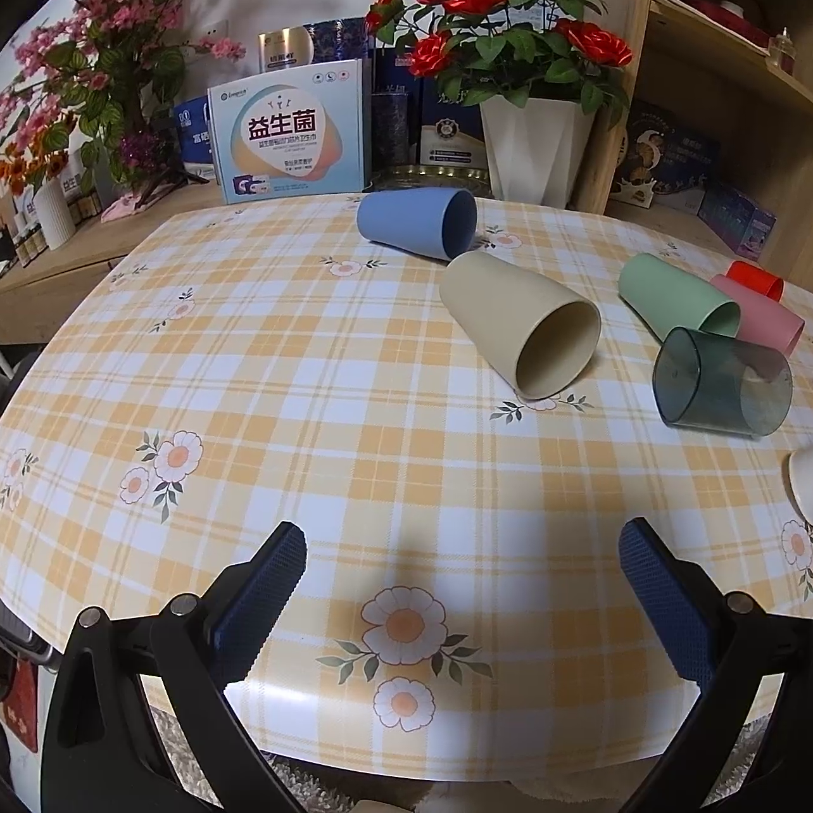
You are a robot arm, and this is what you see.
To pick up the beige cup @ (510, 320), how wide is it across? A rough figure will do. 64 millimeters.
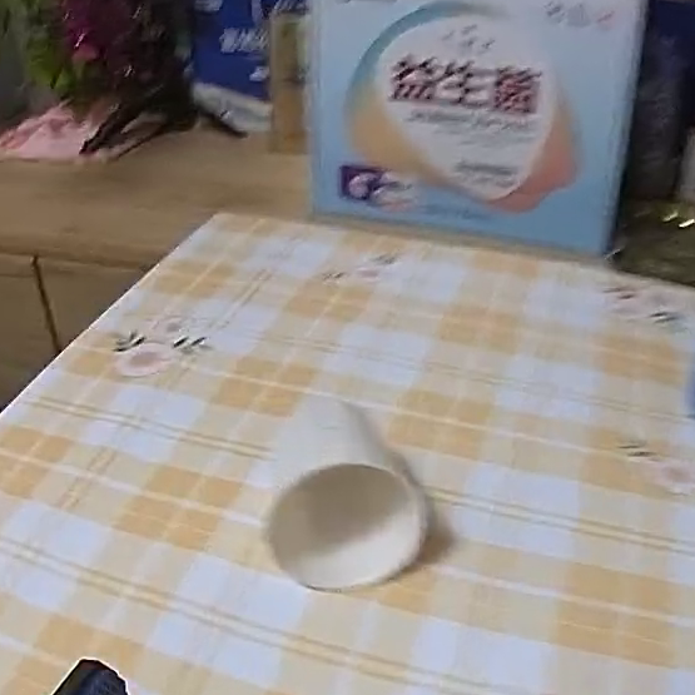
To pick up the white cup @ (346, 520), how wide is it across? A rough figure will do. 65 millimeters.
